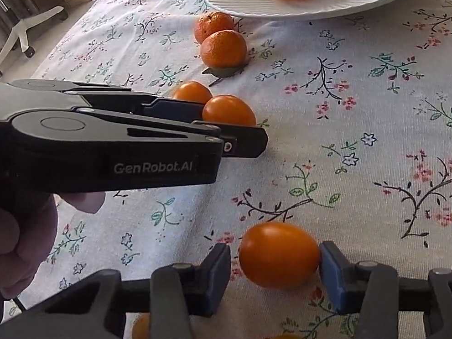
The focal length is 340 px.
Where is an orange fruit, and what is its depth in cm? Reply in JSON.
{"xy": [279, 257], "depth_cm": 12.8}
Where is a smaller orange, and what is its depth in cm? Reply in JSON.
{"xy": [223, 108], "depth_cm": 20.5}
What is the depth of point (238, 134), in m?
0.173
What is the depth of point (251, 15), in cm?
22.2
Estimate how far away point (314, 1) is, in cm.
28.1
